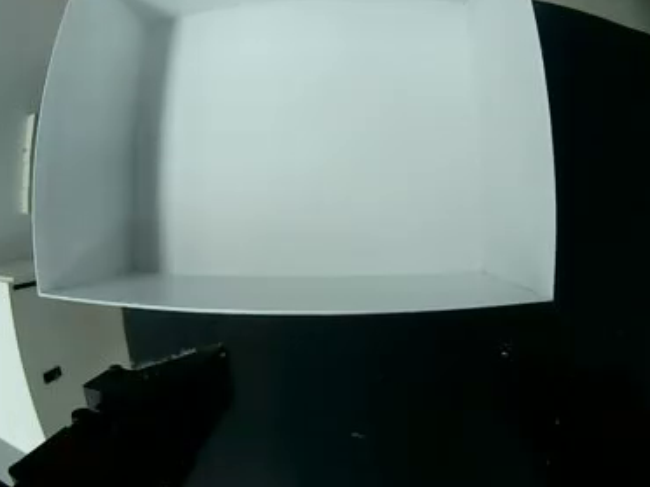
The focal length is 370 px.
* **the white box near [301, 130] depth (from camera):** 0.341 metres
* **closest between point [254, 297] and point [233, 407]:** Point [254, 297]
* **point [519, 163] z distance from camera:** 0.235 metres
* **distance camera to point [407, 4]:** 0.321 metres
* **spatial distance the white box near [301, 130] to point [584, 170]:** 0.301 metres
